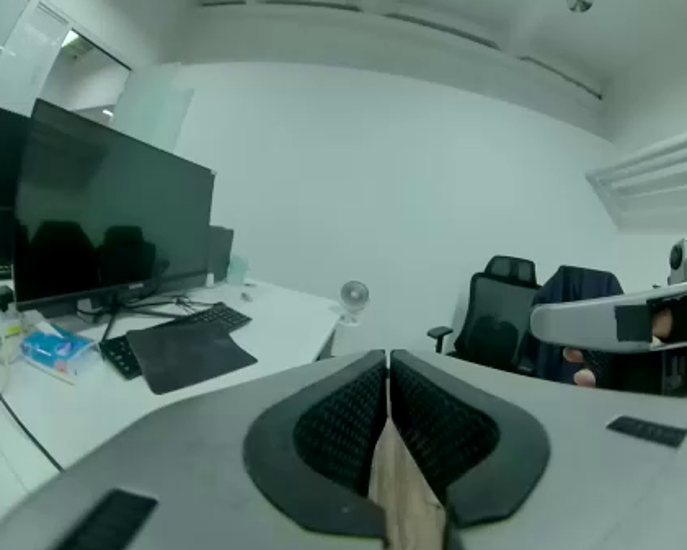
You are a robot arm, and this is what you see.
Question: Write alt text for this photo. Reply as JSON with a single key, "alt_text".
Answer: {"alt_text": "Wide-angle gripper view of a white office with a monitor and keyboard on a desk, a small fan and a black mesh chair."}

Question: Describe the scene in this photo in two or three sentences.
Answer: This is a wide-angle view of a white-walled office with a desk holding a large dark monitor, a keyboard and a dark mat. A small fan stands near the end of the desk, and a black mesh office chair is against the far wall. Gripper jaws fill the bottom of the view, and part of another grey device with someone's fingers near it shows on the right.

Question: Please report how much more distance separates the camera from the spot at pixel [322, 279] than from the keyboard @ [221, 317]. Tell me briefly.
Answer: 3.7 feet farther.

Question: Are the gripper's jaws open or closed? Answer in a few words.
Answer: Closed, or nearly so, at the tips.

